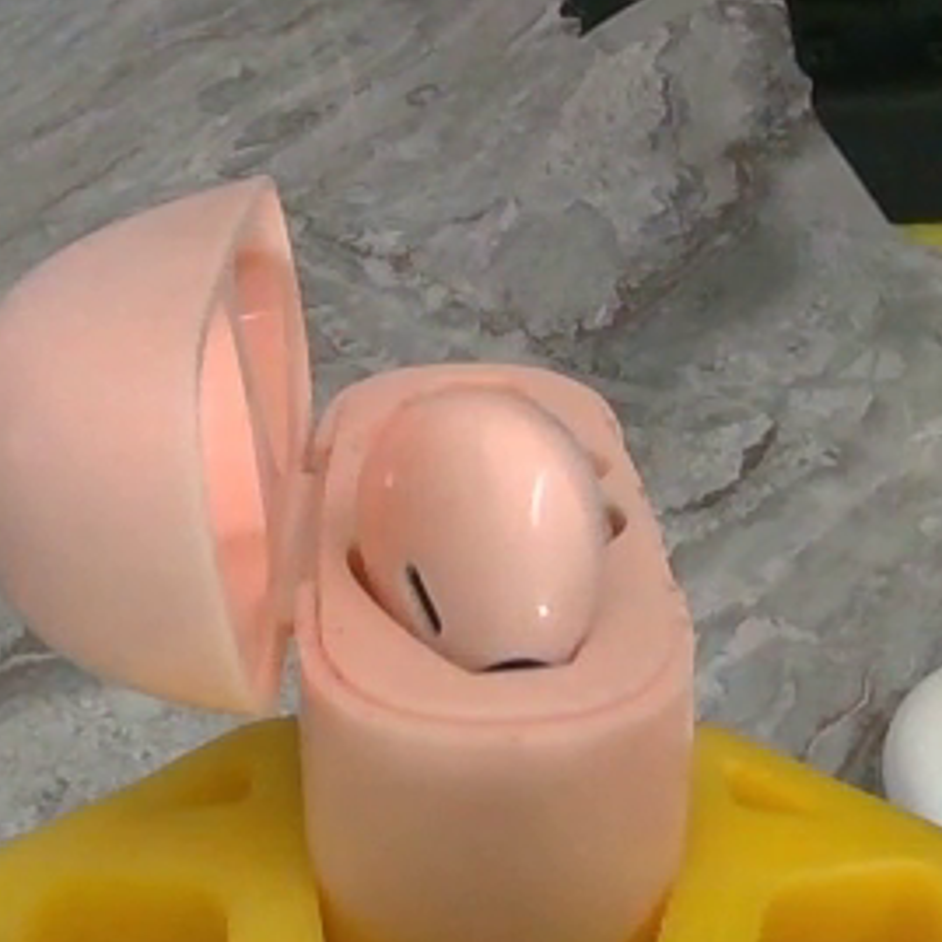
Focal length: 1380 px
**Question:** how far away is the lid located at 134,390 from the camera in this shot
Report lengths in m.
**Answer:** 0.070 meters

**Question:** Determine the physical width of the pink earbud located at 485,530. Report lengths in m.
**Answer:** 0.013 meters

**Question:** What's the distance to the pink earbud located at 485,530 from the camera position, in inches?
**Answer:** 2.6 inches

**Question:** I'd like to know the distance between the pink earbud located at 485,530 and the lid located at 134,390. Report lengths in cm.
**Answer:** 1.9 centimeters

